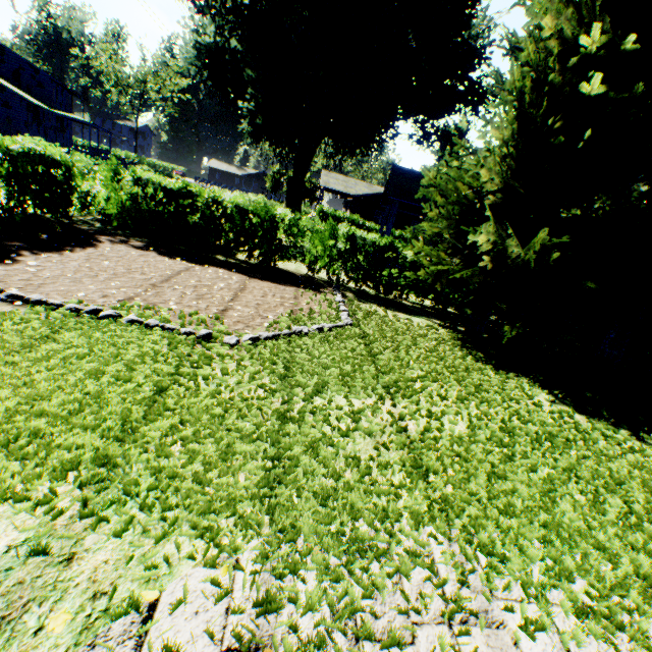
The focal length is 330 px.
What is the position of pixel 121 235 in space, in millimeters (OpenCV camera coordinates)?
(-5781, -2552, 9227)

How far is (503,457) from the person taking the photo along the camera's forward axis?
374cm

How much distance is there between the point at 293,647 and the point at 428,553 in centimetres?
118

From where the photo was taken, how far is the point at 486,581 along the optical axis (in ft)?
7.72

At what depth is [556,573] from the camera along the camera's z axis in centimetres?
250

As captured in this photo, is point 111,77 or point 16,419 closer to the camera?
point 16,419

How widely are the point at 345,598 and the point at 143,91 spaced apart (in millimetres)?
86920

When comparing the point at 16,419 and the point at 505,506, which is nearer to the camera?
the point at 16,419

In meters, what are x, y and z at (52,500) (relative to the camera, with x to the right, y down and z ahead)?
(-1.75, 1.12, 2.09)

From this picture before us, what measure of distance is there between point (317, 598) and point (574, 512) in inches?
110

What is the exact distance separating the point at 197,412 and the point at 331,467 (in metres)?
1.39

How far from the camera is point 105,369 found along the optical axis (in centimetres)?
335

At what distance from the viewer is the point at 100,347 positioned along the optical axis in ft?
12.1

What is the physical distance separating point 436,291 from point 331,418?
25.6 feet

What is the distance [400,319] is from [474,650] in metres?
7.09

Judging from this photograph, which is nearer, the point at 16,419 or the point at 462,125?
the point at 16,419

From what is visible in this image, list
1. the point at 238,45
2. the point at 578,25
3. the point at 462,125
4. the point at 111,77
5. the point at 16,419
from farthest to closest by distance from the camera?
the point at 111,77, the point at 462,125, the point at 238,45, the point at 578,25, the point at 16,419

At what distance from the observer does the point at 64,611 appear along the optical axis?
5.32 feet

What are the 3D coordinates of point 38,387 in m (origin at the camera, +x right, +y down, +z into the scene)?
(-2.58, 0.55, 2.92)

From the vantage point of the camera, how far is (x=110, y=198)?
8828mm

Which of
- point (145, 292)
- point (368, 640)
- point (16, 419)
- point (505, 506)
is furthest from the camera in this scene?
point (145, 292)

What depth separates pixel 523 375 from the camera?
6.89 meters

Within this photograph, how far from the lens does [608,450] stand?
183 inches
